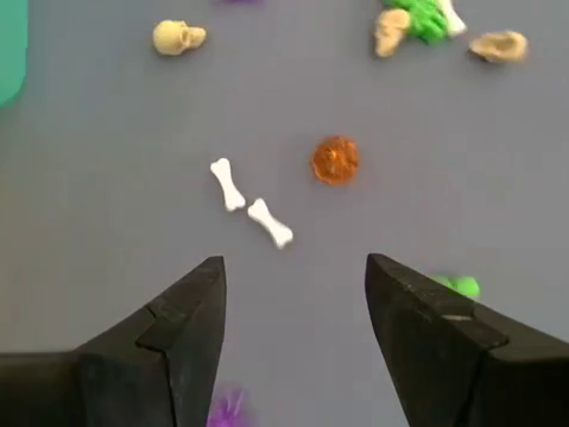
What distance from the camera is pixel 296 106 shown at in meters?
0.20

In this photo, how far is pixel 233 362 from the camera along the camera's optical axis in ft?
0.60

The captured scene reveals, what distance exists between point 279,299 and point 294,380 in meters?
0.04

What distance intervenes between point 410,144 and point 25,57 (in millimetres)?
197

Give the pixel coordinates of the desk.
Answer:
(56, 189)

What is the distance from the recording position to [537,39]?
0.23 m

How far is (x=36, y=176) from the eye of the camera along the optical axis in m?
0.17

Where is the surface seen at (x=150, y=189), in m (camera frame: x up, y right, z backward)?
(0.011, -0.065, -0.182)

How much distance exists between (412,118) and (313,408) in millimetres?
155

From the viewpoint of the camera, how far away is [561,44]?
0.23 meters

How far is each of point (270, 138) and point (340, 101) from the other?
0.04m

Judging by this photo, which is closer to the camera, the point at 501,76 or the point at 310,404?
the point at 310,404

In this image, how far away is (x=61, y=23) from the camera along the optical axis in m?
0.18

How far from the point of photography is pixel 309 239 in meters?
0.19

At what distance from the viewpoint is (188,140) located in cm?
18.7

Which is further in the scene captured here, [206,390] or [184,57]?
[184,57]

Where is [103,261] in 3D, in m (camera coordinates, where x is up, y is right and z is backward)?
(-0.022, -0.085, -0.176)

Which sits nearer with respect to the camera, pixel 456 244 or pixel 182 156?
pixel 182 156
